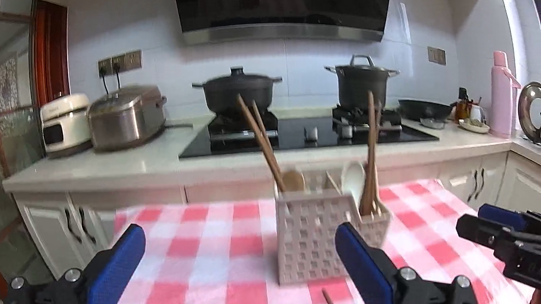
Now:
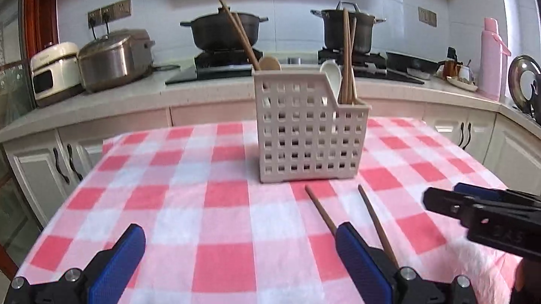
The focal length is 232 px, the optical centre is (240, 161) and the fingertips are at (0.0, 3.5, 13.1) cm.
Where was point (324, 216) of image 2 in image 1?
out of view
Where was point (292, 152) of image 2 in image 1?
[312, 261]
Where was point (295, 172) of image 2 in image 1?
[314, 276]
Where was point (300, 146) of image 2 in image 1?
[320, 257]
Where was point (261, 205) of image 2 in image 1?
out of view
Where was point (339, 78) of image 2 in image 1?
[362, 177]
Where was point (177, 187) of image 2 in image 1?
[197, 288]
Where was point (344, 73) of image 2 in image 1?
[367, 171]
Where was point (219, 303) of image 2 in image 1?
out of view
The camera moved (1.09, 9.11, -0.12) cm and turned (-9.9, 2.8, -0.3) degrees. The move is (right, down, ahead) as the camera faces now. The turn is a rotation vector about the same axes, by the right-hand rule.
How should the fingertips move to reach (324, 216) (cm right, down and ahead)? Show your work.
In image 1: out of view, so can't triangulate
Depth by eye ≈ 24.2 cm
Right of the camera ≈ 9.4 cm
Down from the camera ≈ 6.1 cm
From the fingertips = (right, down, depth) − fingertips = (9.4, 6.1, 24.2) − (0.0, 3.5, 13.1) = (9.4, 2.6, 11.1) cm
Would closing now pinch that exact spot? no
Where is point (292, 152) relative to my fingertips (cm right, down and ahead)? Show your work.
In image 1: (312, 261)
Lens distortion: too large to triangulate
Depth by eye ≈ 28.5 cm
Right of the camera = (x − centre x) × depth / focal length = (292 − 240) × 28.5 / 232 = 6.4 cm
Down from the camera = (y − centre y) × depth / focal length = (152 − 161) × 28.5 / 232 = -1.1 cm
From the fingertips = (right, down, depth) − fingertips = (6.4, -1.1, 28.5) − (0.0, 3.5, 13.1) = (6.4, -4.6, 15.4) cm
Would closing now pinch that exact spot? no
